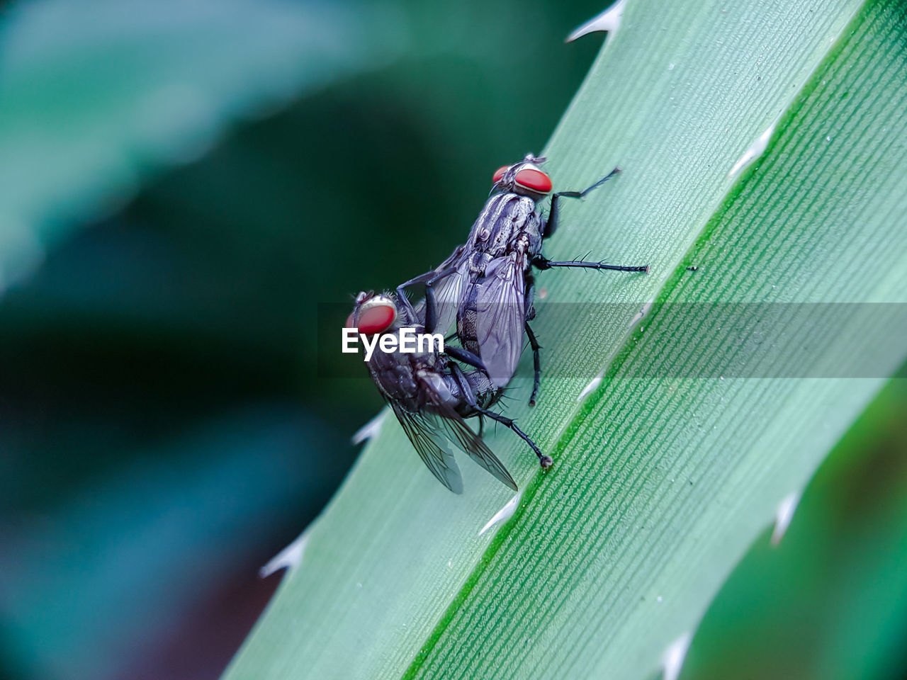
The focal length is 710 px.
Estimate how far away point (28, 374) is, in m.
0.03
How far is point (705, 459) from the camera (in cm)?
2.0
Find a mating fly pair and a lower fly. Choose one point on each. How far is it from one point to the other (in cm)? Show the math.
Mating fly pair: pixel (478, 321), depth ≈ 2.8 cm
Lower fly: pixel (434, 394), depth ≈ 2.7 cm
Offset in the image plane ≈ 0.3 cm
Depth offset = 2.8 − 2.7 = 0.1 cm
Distance = √(offset in the image plane² + depth offset²) = √(0.3² + 0.1²) = 0.3 cm
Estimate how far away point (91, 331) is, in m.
0.03
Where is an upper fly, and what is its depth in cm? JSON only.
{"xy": [501, 270], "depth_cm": 2.8}
